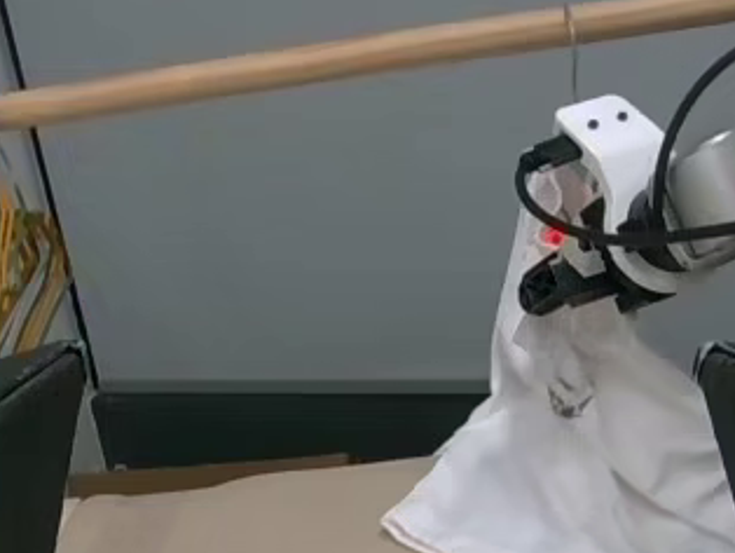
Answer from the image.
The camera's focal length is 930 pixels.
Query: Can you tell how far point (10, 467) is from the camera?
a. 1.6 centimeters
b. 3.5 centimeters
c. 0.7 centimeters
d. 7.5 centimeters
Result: d
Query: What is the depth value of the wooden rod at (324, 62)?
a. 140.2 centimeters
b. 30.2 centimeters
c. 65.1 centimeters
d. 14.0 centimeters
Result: c
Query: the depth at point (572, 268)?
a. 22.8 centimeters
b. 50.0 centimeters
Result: b
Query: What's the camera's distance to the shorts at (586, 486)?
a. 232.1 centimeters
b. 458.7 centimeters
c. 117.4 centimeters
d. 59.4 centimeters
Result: d
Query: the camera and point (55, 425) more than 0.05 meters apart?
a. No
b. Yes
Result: b
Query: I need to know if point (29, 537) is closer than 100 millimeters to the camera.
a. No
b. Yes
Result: b
